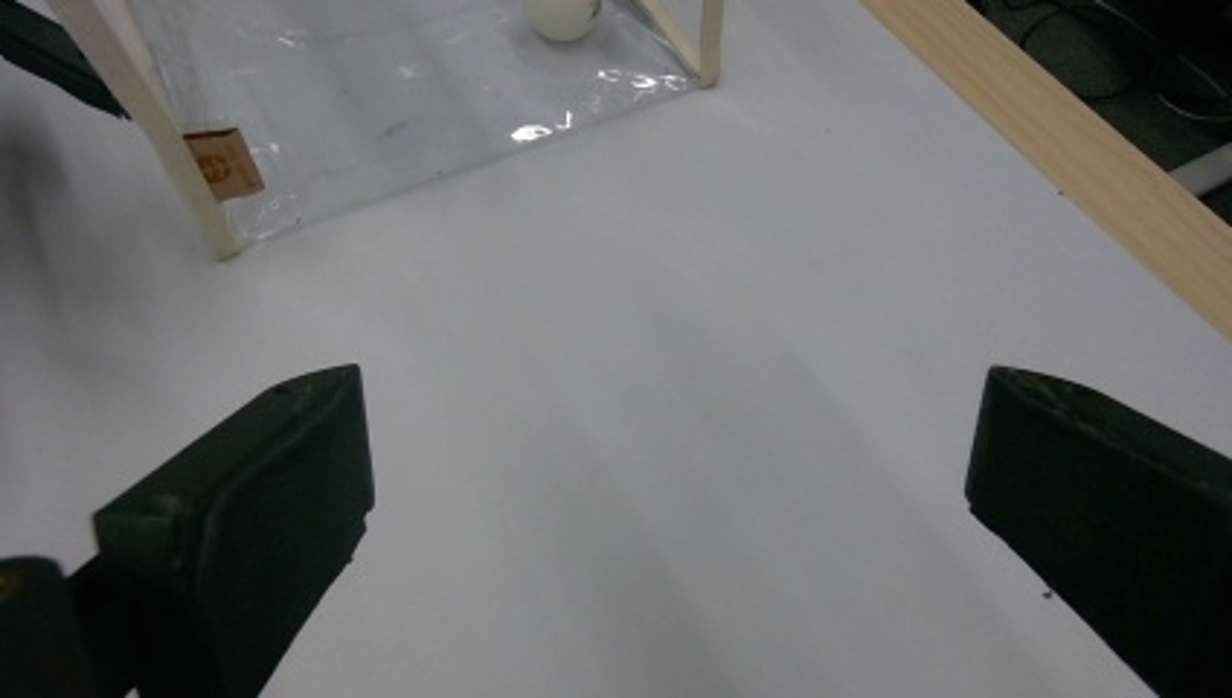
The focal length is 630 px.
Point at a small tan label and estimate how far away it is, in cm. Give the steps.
Pixel: (219, 149)
Opposite edges: (211, 133), (242, 195)
Size in the image = √((242 - 211)² + (195 - 133)²) = 69 px
Actual size ≈ 2.6 cm
Distance = focal length × actual size / size in the image = 630 × 2.6 / 69 = 23.7 cm
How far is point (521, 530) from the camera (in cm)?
22.0
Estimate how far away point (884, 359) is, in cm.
26.4
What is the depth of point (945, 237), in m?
0.297
